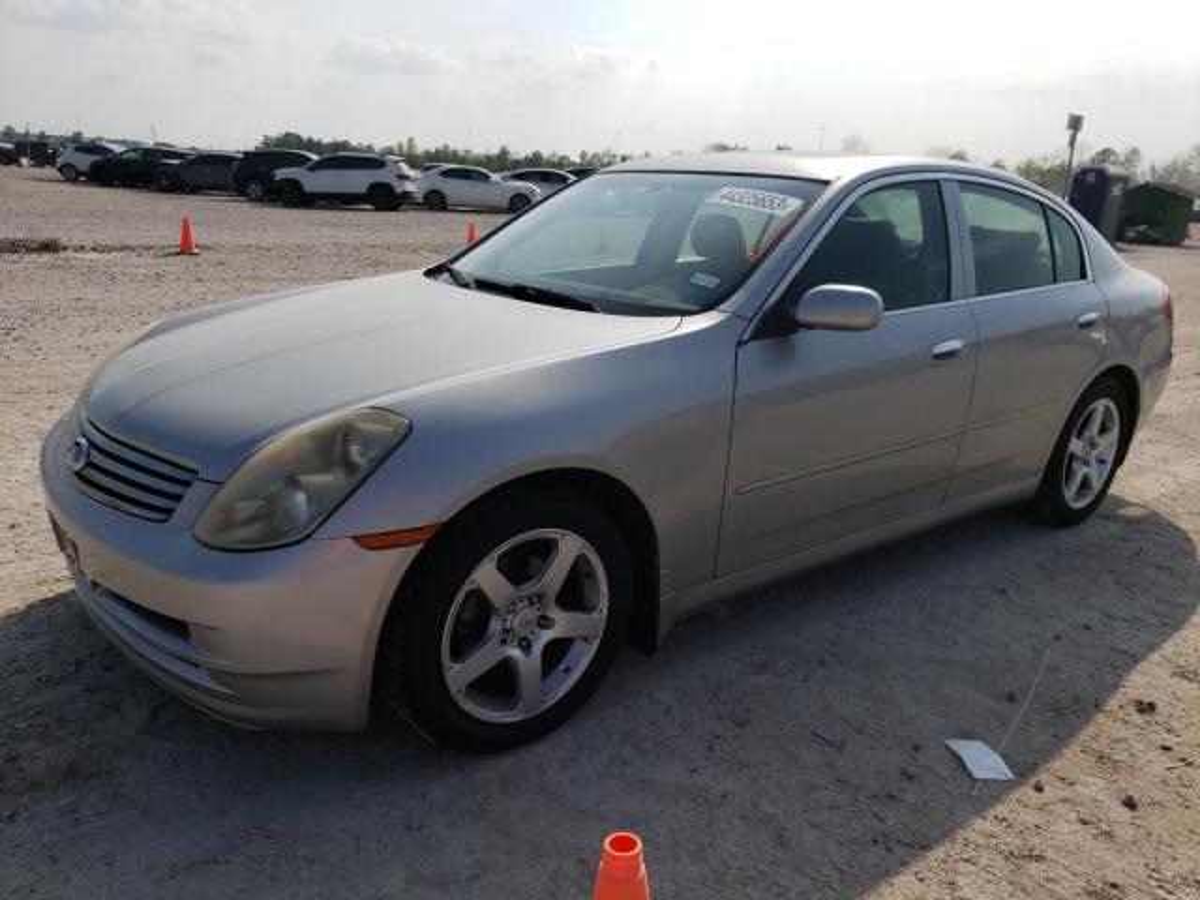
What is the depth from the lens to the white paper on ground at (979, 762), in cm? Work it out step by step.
Edge pixels: (945, 740), (1014, 779)
Real size across the view ≈ 23.1 cm
Size in pixels = √((1014 - 945)² + (779 - 740)²) = 79 px
Focal length ≈ 1020 px
Depth = focal length × real size / size in pixels = 1020 × 23.1 / 79 = 298.3 cm
